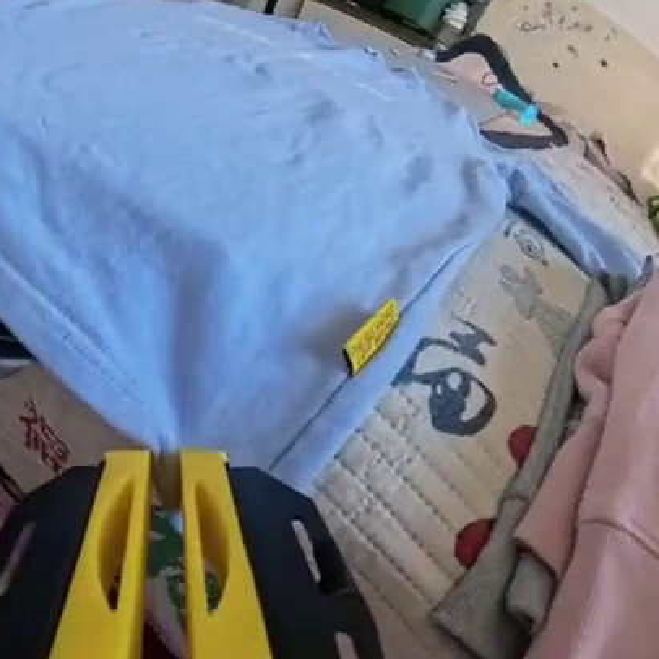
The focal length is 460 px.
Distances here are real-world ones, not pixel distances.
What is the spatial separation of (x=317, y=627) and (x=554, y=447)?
0.231 metres

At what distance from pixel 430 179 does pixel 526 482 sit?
27.0cm

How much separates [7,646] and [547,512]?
23.4 centimetres

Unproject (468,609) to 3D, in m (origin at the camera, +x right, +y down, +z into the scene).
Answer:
(0.075, 0.123, 0.192)

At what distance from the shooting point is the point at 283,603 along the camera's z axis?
0.230ft

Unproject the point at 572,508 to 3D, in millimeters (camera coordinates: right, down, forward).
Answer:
(127, 77, 211)

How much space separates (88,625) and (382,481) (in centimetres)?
17.9

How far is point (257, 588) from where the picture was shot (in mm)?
72

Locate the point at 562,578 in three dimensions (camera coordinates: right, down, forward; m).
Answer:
(0.119, 0.104, 0.190)

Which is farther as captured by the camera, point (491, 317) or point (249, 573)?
point (491, 317)

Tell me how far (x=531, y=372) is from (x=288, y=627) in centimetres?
27.6

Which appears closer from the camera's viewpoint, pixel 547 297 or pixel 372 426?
pixel 372 426

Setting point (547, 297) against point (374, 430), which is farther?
point (547, 297)

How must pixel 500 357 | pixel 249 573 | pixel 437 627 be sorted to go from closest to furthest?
pixel 249 573, pixel 437 627, pixel 500 357

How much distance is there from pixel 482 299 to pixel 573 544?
7.00 inches

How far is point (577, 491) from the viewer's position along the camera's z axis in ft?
0.708

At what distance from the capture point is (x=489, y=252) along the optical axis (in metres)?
0.398

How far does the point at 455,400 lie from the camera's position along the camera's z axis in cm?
26.1

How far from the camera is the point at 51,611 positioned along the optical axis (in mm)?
55

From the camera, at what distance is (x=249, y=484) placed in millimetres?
101

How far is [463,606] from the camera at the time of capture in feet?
0.633

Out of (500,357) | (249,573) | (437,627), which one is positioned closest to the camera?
(249,573)

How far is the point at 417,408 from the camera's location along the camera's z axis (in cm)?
25.0
